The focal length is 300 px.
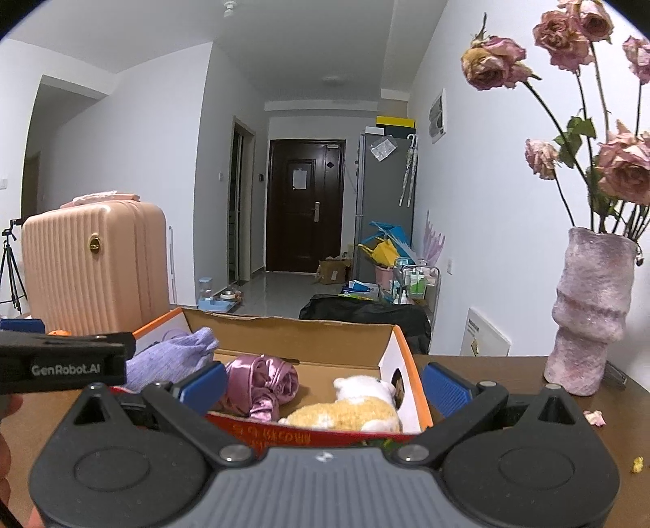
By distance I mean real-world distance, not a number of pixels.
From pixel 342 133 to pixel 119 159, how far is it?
313.6 cm

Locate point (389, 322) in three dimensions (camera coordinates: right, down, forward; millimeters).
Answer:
(234, 107, 1098)

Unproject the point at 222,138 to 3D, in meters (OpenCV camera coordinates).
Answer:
(-1.101, -1.653, 2.793)

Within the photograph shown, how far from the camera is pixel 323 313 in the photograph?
116.3 centimetres

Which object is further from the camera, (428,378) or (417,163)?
(417,163)

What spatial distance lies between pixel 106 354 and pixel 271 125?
4.88 metres

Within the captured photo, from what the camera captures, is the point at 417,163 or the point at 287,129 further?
the point at 287,129

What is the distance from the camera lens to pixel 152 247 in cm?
42.5

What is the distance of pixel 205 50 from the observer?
2.02m

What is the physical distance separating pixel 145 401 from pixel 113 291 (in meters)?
0.37

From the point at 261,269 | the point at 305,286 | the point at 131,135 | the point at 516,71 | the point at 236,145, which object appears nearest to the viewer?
the point at 516,71

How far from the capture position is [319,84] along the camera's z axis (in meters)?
3.28

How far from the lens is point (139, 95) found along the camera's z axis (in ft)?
7.06

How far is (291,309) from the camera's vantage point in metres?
3.07

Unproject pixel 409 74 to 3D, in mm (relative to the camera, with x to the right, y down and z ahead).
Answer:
(877, -2312, 2488)

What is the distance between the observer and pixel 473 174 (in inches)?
51.02

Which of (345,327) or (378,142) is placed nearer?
(345,327)

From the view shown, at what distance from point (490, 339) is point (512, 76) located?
1.06 meters

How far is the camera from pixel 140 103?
2.18m

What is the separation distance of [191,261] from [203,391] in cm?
278.0

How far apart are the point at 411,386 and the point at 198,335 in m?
0.23

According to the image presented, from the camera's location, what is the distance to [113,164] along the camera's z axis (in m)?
2.35

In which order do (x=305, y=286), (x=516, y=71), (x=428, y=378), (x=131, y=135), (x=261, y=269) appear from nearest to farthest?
(x=428, y=378) → (x=516, y=71) → (x=131, y=135) → (x=305, y=286) → (x=261, y=269)
